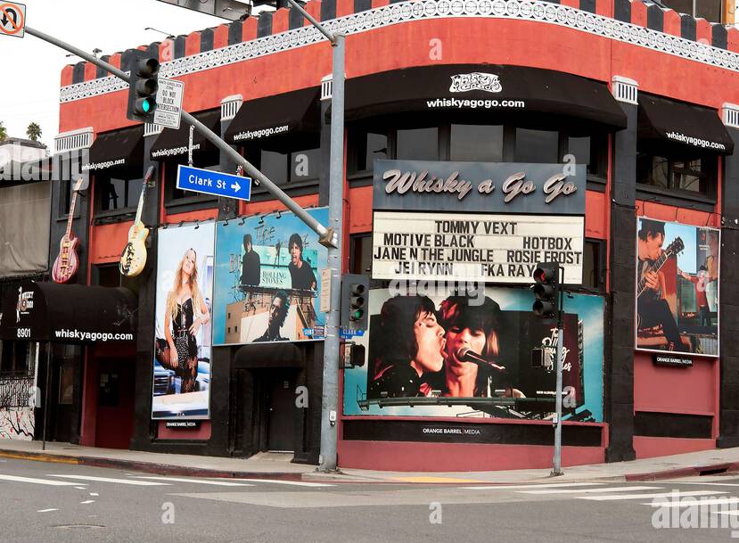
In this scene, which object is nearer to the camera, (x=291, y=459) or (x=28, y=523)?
(x=28, y=523)

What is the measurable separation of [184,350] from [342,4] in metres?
10.2

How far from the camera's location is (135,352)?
3521 cm

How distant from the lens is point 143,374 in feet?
113

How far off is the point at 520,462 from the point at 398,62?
10.1 m

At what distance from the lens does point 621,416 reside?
29073 mm

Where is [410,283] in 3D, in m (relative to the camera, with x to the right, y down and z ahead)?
(0.98, 0.28, 28.61)

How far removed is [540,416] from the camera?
1104 inches

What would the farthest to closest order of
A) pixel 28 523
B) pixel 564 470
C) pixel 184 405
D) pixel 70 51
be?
pixel 184 405 > pixel 564 470 > pixel 70 51 > pixel 28 523

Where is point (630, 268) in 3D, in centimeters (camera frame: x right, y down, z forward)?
(648, -7, 2959)

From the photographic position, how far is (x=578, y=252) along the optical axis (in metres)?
28.3

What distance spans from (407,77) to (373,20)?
2.36m

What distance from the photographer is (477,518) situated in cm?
1657

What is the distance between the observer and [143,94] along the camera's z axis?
65.6 feet

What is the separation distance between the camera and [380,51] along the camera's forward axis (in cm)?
2998

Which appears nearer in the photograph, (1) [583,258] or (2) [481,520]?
(2) [481,520]

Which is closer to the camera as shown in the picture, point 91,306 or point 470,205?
point 470,205

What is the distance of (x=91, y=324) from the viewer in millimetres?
33825

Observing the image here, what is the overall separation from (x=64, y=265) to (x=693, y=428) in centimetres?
1921

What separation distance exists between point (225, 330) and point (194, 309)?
1.41 metres

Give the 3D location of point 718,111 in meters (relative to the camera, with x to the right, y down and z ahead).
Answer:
(9.27, -4.27, 31.78)

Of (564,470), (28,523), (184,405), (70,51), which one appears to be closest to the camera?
(28,523)

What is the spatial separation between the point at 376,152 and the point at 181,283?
7182 mm
